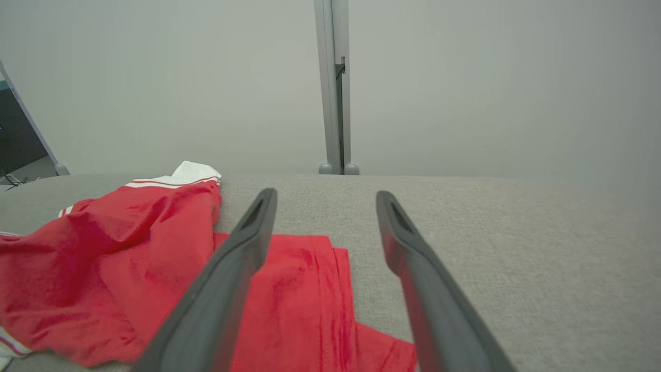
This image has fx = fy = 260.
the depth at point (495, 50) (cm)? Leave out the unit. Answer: 49.0
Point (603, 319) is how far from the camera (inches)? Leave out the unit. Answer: 6.5
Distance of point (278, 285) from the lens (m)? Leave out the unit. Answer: 0.190
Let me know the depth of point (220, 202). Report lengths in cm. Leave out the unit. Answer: 31.1
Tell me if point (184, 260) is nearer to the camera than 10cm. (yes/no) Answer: No
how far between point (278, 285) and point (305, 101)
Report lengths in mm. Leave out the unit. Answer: 500
